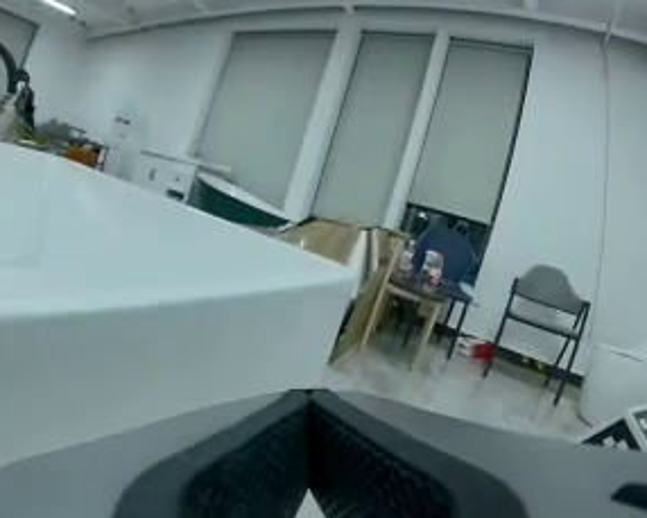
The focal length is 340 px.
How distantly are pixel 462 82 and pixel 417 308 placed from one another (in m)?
2.092

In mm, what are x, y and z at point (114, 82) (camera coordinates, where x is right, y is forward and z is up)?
(-3525, 4711, 2919)

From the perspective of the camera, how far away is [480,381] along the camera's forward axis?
2013mm

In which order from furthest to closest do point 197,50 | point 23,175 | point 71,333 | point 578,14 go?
point 197,50
point 578,14
point 23,175
point 71,333

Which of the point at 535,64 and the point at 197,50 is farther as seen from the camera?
the point at 197,50

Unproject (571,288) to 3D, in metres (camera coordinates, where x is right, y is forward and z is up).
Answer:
(1.773, 2.191, -0.244)

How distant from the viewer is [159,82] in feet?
13.887

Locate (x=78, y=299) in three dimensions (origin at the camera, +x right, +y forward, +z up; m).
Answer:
(-0.167, 0.204, -0.031)

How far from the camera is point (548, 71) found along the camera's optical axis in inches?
94.55

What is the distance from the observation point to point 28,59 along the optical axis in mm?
3891

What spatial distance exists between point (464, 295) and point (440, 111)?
5.619 ft

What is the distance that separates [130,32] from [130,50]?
1.426 feet

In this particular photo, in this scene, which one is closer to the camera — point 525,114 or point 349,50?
point 525,114

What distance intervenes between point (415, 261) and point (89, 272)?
215.4 cm

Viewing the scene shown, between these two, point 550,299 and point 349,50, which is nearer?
point 550,299

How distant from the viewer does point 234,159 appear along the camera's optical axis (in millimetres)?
3806

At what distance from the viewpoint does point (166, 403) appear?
29.1cm

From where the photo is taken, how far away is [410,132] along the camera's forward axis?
10.001ft

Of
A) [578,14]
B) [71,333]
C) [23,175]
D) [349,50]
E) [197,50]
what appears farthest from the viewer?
[197,50]

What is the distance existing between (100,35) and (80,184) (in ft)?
19.774

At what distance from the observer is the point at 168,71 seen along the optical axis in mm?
4162

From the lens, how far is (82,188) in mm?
1050

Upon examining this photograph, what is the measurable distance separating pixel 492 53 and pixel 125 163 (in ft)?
15.297
